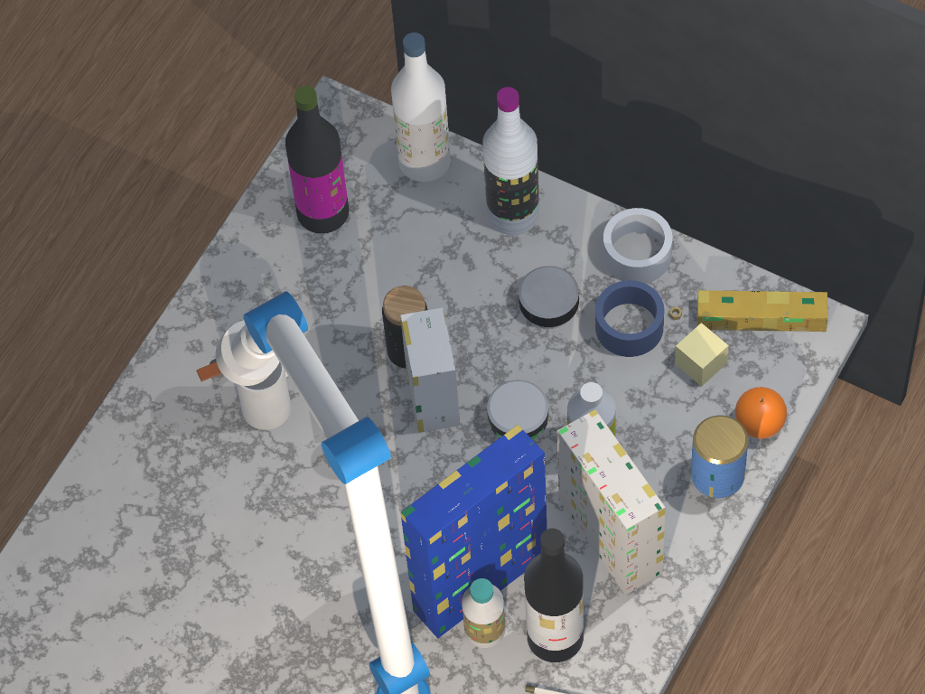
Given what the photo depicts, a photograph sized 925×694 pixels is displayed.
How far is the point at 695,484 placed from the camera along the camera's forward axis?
13.607 feet

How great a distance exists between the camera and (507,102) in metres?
4.114

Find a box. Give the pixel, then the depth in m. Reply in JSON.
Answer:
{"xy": [430, 370], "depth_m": 4.076}

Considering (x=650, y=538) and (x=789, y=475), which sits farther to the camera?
(x=789, y=475)

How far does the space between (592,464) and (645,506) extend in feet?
0.302

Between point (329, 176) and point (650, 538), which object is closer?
point (650, 538)

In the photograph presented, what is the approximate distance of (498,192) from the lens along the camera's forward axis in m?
4.270

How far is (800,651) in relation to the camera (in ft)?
15.434

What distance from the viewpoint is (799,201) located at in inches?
179.20

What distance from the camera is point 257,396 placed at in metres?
4.138

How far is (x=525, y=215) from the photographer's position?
14.187 feet

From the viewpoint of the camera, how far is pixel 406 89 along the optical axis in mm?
4233

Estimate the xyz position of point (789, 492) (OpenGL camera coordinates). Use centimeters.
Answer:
(52.0, -23.3, -483.8)

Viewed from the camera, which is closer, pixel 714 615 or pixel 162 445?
pixel 162 445

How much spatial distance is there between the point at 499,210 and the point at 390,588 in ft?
2.646

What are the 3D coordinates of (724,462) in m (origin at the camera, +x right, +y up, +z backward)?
(0.350, -0.154, -4.052)

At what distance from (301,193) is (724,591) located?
3.252 feet

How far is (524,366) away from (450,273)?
7.32 inches
